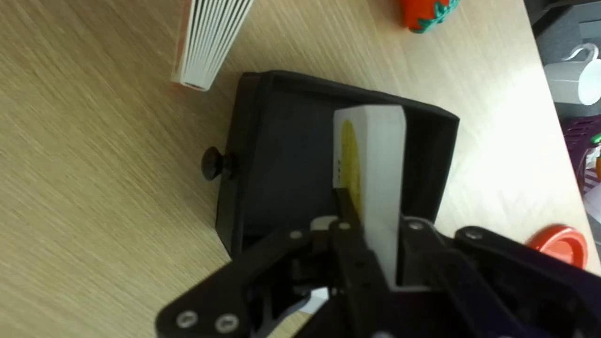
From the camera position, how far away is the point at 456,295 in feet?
0.278

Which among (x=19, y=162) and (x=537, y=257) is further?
(x=19, y=162)

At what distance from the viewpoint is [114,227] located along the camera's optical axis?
10.01 inches

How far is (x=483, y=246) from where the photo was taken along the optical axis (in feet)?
0.373

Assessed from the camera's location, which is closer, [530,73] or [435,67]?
[435,67]

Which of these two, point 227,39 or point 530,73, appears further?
point 530,73

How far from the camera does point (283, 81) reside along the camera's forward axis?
22.0 centimetres

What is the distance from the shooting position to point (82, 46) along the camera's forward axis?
0.724 ft

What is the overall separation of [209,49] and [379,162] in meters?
0.095

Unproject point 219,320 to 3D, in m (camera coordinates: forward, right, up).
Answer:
(0.084, -0.020, -0.037)

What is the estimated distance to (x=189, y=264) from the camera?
0.284 metres

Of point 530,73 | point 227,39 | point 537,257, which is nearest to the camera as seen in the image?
point 537,257

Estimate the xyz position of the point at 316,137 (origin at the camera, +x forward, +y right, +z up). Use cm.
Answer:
(29.9, 1.4, 2.9)

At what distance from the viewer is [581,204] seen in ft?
1.602

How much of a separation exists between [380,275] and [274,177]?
0.206 meters

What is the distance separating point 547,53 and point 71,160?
30.16 inches

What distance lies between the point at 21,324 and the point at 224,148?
19.0 cm

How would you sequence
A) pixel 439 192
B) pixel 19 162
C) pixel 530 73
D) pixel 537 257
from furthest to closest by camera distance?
pixel 530 73 > pixel 439 192 > pixel 19 162 > pixel 537 257

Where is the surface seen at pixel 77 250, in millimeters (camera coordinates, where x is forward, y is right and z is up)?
(248, -161, -57)

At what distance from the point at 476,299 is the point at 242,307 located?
57 mm

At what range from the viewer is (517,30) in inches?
14.25

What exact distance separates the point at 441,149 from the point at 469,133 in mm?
114

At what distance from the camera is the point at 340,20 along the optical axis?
284 millimetres
